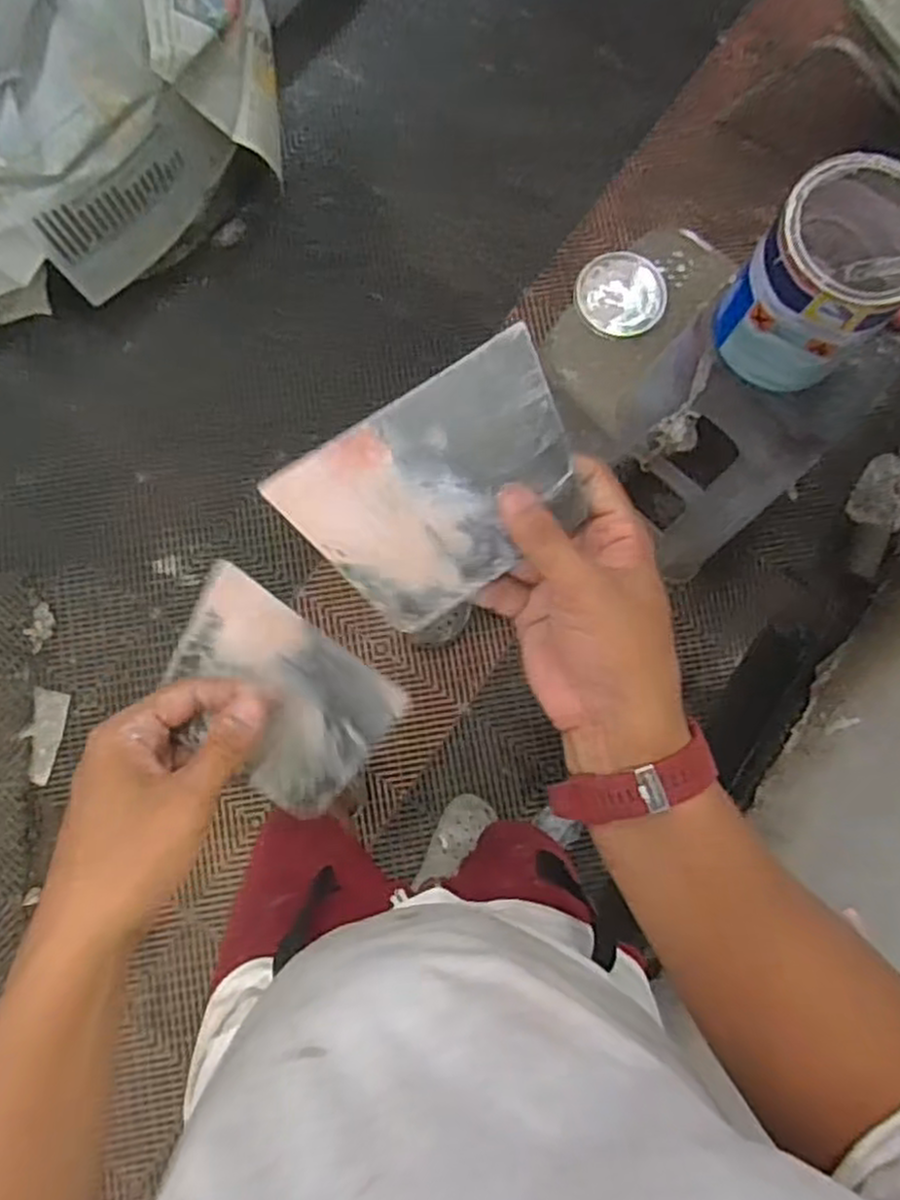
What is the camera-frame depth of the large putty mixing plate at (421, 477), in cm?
36.5
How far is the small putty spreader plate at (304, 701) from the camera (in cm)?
44.1
